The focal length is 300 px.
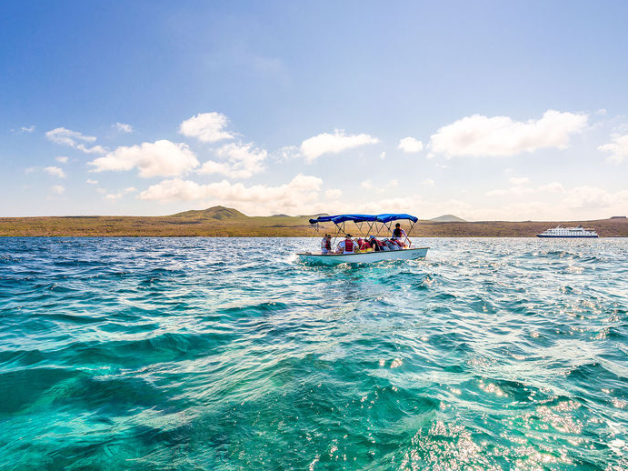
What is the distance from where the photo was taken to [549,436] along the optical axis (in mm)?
4225

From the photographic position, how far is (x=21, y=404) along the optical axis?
5.66 meters

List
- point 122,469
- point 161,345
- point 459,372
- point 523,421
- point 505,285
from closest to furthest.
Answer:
point 122,469
point 523,421
point 459,372
point 161,345
point 505,285

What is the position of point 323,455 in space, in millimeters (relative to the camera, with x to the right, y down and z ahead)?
(132, 2924, 4018)

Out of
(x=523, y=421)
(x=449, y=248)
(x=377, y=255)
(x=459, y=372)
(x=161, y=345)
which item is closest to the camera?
(x=523, y=421)

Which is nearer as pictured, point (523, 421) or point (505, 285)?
point (523, 421)

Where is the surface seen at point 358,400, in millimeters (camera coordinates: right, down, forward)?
(801, 2929, 5329)

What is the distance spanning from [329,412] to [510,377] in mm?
3964

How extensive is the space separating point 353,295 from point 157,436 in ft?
37.6

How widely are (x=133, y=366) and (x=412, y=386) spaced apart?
6.22m

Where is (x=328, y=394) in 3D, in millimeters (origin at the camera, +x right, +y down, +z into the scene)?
(282, 2926, 5557)

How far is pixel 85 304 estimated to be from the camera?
13.2 m

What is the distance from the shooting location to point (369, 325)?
1016 cm

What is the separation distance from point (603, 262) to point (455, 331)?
111 feet

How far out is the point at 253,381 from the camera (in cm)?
624

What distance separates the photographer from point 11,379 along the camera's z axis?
20.9 feet

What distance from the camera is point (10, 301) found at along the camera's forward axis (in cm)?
1344

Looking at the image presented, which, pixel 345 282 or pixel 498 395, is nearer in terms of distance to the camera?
pixel 498 395

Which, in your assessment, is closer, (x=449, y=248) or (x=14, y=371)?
(x=14, y=371)

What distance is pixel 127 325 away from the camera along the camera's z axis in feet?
34.0

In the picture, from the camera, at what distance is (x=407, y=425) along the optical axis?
15.2ft

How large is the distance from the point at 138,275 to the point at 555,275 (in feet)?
98.5

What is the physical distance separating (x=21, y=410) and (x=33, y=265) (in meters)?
30.7
